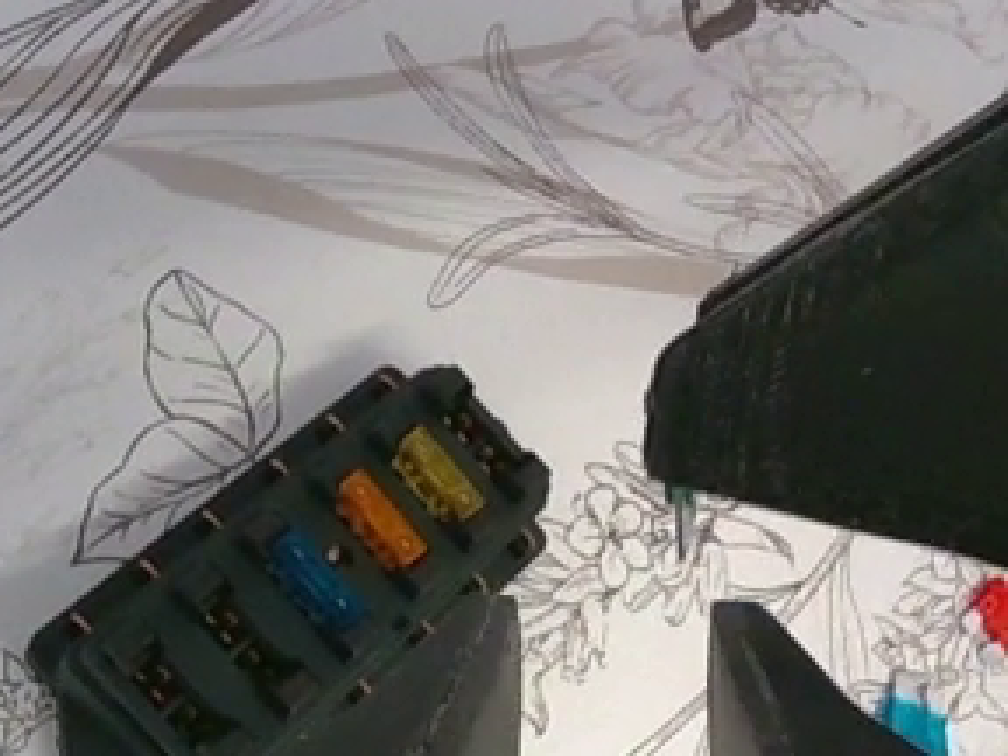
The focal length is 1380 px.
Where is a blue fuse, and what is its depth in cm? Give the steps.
Position in the image: (330, 603)
Edges: (273, 538), (351, 628)
Span in pixels = sqrt((351 - 273)**2 + (628 - 538)**2) = 119 px
Actual span ~ 2.1 cm
Distance = focal length * actual span / span in pixels = 1380 * 2.1 / 119 = 24.4 cm
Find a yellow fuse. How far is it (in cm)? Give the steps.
Position in the image: (432, 474)
Edges: (402, 439), (468, 516)
Span in pixels = sqrt((468 - 402)**2 + (516 - 439)**2) = 101 px
Actual span ~ 1.9 cm
Distance = focal length * actual span / span in pixels = 1380 * 1.9 / 101 = 26.0 cm
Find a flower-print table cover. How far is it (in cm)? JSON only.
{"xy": [68, 36], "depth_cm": 29.2}
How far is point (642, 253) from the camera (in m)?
0.345
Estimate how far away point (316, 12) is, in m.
0.324
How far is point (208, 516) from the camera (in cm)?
25.6
